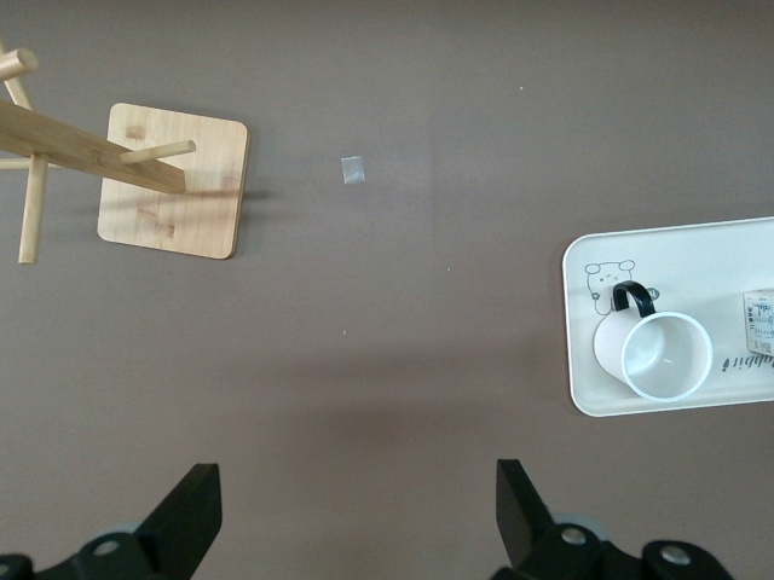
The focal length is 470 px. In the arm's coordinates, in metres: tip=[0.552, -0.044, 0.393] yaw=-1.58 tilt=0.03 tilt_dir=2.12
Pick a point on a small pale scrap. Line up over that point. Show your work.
Small pale scrap: at (352, 172)
Spot straight below the gripper: (389, 313)
Gap right in the picture ≈ -0.041 m
Gap up in the picture ≈ 0.167 m
Picture right, in the arm's axes = (cos(yaw), sin(yaw)) = (cos(-1.58), sin(-1.58)) = (-0.009, -1.000)
Picture up, in the arm's axes = (-sin(yaw), cos(yaw)) = (1.000, -0.009)
Move = gap right · picture right + gap up · picture up = -0.041 · (-0.009, -1.000) + 0.167 · (1.000, -0.009) = (0.167, 0.039) m
Goal = tip + move = (0.552, -0.044) + (0.167, 0.039) = (0.719, -0.005) m
Length of the move = √(0.167² + 0.039²) = 0.171 m
Lined up already (within 0.02 m)? 0.171 ≥ 0.02, so no
